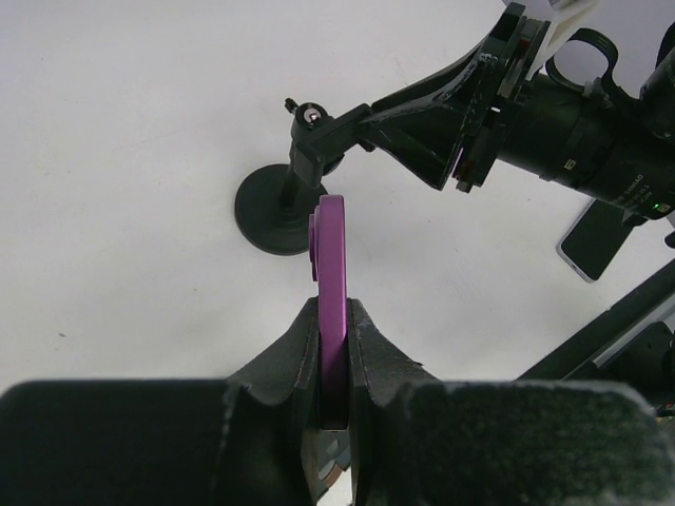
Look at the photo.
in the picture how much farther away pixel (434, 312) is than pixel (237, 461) That's about 45.1 centimeters.
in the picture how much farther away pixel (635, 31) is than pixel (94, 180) That's about 19.0 centimeters.
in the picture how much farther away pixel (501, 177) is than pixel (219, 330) That's about 16.8 centimeters.
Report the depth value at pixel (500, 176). 58.8 centimeters from the camera.
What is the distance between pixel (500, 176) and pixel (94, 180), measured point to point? 51.5 centimeters or so.
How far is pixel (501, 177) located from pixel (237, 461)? Best guess: 61.6 centimeters.
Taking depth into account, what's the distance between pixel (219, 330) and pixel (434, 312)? The distance is about 24.3 centimeters.
